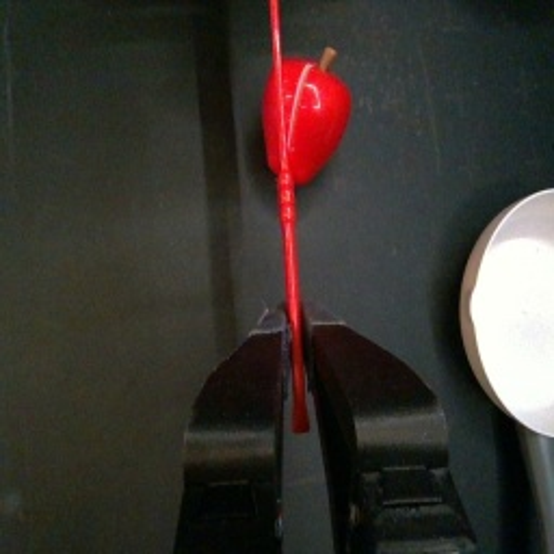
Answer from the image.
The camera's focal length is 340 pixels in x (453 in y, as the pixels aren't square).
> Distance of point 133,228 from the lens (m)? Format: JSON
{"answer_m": 0.229}
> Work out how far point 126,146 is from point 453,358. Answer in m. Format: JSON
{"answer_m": 0.260}
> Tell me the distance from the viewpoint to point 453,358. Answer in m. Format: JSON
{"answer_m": 0.249}
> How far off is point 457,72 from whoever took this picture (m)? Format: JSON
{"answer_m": 0.270}
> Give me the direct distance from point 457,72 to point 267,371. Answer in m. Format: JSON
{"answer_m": 0.272}
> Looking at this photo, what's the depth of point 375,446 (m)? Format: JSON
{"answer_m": 0.071}
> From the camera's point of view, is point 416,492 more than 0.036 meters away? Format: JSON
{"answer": true}
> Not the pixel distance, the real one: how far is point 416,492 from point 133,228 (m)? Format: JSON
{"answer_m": 0.212}
